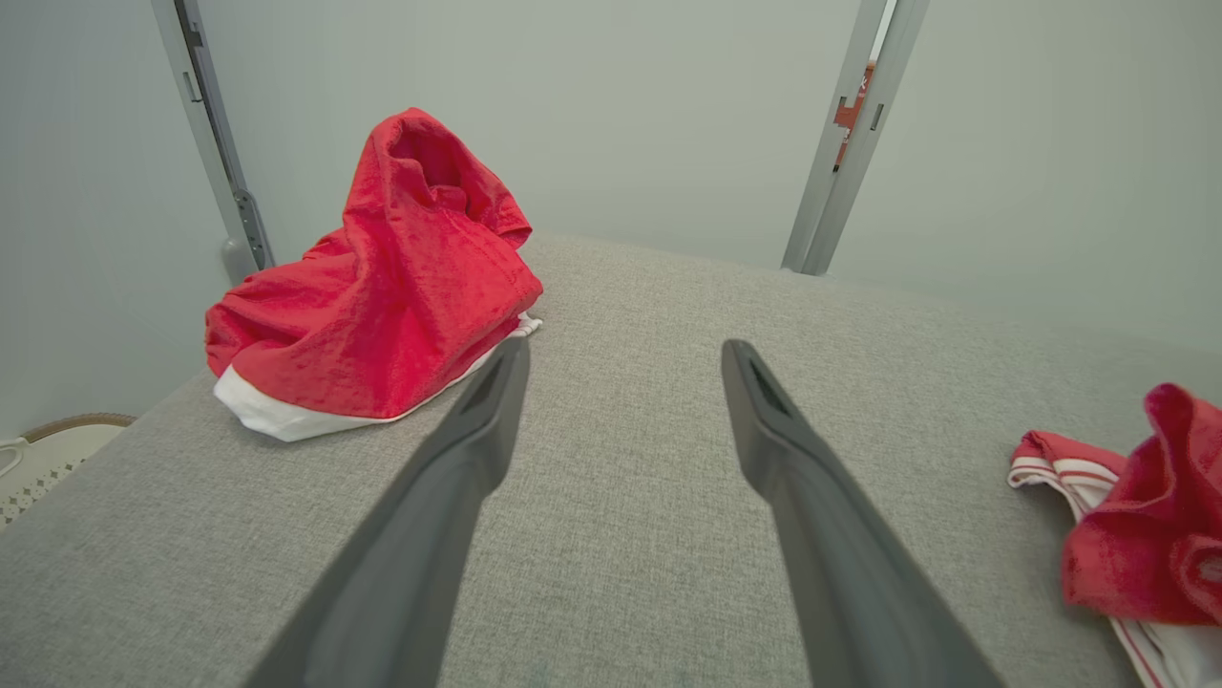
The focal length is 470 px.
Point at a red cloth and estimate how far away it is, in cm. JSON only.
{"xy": [349, 328], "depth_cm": 22.4}
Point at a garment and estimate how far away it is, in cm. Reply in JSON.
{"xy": [1037, 460], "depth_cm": 23.7}
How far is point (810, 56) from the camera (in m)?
0.611
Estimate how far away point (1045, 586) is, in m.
0.195
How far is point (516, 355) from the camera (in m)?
0.097
